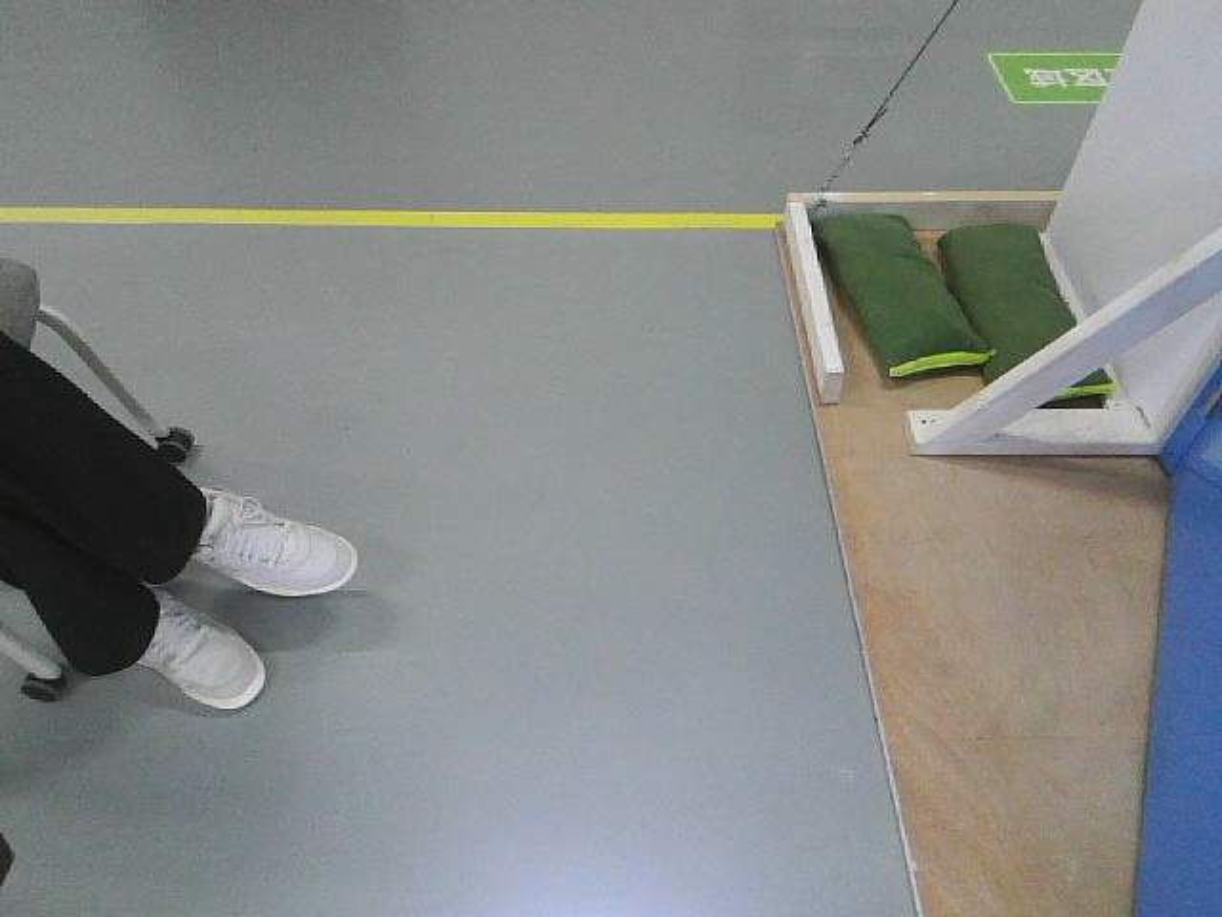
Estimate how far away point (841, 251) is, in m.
1.92
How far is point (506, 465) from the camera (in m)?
1.66
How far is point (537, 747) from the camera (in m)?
1.33
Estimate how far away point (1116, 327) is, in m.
1.41
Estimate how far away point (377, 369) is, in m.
1.81
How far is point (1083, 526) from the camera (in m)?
1.54
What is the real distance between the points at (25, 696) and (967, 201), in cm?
197.6
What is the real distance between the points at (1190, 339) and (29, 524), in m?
1.65
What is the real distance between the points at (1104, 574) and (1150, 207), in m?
0.63
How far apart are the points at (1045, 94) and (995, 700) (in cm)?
183.1
